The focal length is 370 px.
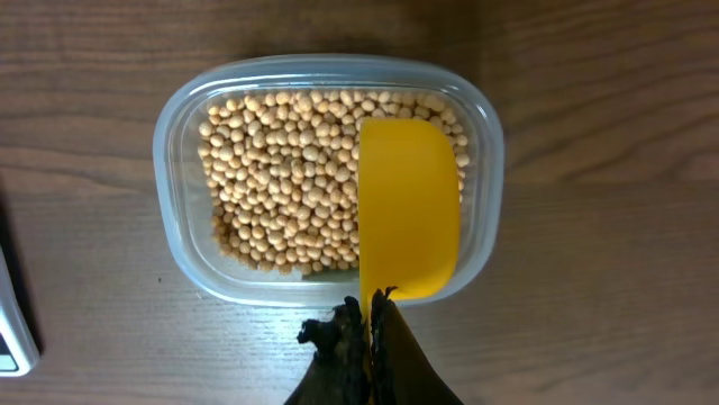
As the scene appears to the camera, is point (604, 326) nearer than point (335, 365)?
No

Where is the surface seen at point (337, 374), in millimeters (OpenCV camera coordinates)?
(-3, 31, 65)

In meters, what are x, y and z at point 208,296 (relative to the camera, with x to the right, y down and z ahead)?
(-0.109, 0.071, 0.270)

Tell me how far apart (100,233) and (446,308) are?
0.838ft

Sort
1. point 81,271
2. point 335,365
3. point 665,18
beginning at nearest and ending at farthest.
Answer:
point 335,365, point 665,18, point 81,271

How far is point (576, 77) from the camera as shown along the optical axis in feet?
0.745

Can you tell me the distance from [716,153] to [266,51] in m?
0.302

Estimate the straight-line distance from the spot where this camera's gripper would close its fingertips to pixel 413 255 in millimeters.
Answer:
28

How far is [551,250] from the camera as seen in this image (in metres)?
0.262

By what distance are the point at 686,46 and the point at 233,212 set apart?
0.291m

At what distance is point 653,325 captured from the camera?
283 mm

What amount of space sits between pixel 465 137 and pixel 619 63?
0.131 meters

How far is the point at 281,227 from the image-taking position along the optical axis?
19.4cm

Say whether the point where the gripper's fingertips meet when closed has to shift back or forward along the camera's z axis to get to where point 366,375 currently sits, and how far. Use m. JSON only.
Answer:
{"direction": "back", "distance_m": 0.030}

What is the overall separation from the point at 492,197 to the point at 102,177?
0.244m

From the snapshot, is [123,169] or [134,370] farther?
[134,370]

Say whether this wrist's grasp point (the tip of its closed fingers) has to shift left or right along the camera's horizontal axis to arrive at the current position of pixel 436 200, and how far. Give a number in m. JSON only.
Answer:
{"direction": "right", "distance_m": 0.024}

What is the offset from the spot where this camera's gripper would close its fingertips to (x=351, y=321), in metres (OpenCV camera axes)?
(-0.001, -0.006, -0.008)

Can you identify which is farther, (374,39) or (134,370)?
(134,370)

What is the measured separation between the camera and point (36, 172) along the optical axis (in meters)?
0.239

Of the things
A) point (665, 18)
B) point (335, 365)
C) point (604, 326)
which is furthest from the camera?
point (604, 326)

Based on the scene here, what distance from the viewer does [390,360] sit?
6.5 cm

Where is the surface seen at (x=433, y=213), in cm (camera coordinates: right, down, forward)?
(2.3, 0.4, 10.9)

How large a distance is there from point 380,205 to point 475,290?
19.5 centimetres

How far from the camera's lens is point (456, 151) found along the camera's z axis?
0.185 meters

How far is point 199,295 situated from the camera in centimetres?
26.9

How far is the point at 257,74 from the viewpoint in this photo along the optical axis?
159 millimetres
